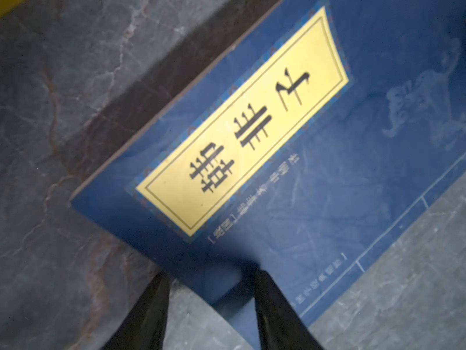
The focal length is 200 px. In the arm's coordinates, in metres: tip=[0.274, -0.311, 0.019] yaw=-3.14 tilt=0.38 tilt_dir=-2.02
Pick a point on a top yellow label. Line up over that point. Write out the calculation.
Top yellow label: pixel (215, 161)
Going straight down, the gripper lands at: (205, 286)
Gap right in the image: about 0.002 m
Gap up in the image: about 0.057 m
Image right, in the arm's axes = (cos(yaw), sin(yaw)) = (cos(-3.14), sin(-3.14)) = (-1.000, -0.002)
Image up, in the arm's axes = (-sin(yaw), cos(yaw)) = (0.002, -1.000)
Move = gap right * image right + gap up * image up = 0.002 * (-1.000, -0.002) + 0.057 * (0.002, -1.000) = (-0.002, -0.057) m
New position = tip + move = (0.274, -0.311) + (-0.002, -0.057) = (0.272, -0.368) m
Length of the move = sqrt((-0.002)^2 + (-0.057)^2) = 0.057 m
Lined up before moving (within 0.02 m)? 0.057 >= 0.02, so no
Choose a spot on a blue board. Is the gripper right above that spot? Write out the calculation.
Blue board: pixel (384, 148)
Going straight down, the gripper lands at: (205, 286)
Gap right in the image: about 0.087 m
Gap up in the image: about 0.061 m
Image right, in the arm's axes = (cos(yaw), sin(yaw)) = (cos(-3.14), sin(-3.14)) = (-1.000, -0.002)
Image up, in the arm's axes = (-sin(yaw), cos(yaw)) = (0.002, -1.000)
Move = gap right * image right + gap up * image up = 0.087 * (-1.000, -0.002) + 0.061 * (0.002, -1.000) = (-0.087, -0.061) m
New position = tip + move = (0.274, -0.311) + (-0.087, -0.061) = (0.187, -0.372) m
Length of the move = sqrt((-0.087)^2 + (-0.061)^2) = 0.106 m
Lined up (within 0.02 m)? 0.106 >= 0.02, so no
